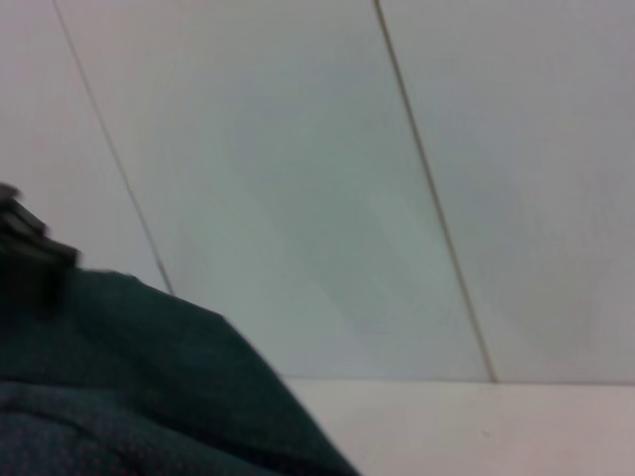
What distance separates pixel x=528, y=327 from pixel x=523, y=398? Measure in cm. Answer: 5.3 cm
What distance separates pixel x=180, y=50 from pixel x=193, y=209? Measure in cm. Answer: 15.3 cm
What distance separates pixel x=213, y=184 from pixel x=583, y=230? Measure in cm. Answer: 33.1 cm
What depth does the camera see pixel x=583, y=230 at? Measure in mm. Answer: 368 mm
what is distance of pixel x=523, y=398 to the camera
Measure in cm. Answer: 42.8 cm
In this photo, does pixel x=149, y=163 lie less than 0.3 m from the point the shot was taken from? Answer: no
